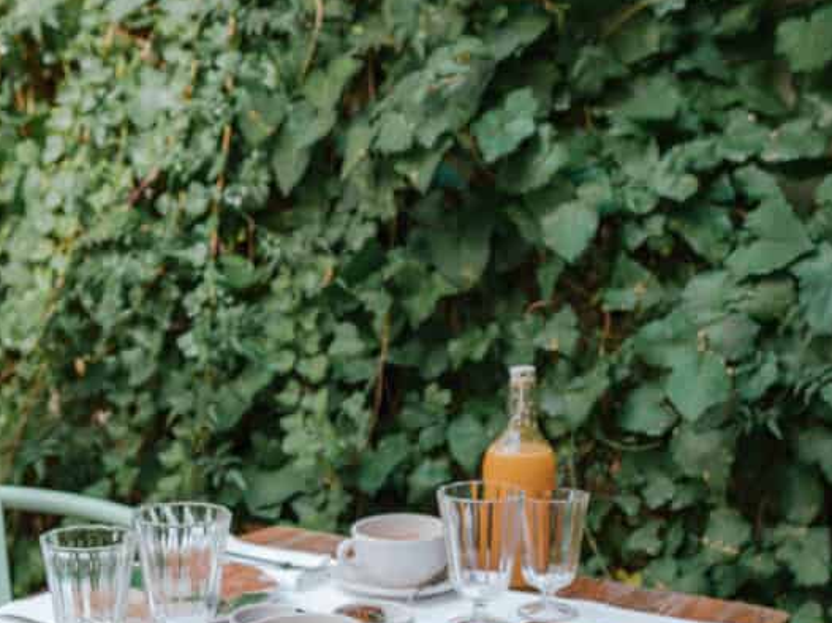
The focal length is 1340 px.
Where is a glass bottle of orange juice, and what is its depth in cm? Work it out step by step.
Location: (521, 448)
Edge pixels: (521, 364), (522, 587)
Size in the image = √((522 − 521)² + (587 − 364)²) = 223 px
Real size ≈ 23.5 cm
Depth = focal length × real size / size in the image = 1340 × 23.5 / 223 = 141.2 cm
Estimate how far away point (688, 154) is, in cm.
183.1
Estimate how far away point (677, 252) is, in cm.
192.4
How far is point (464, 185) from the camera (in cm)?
199.9
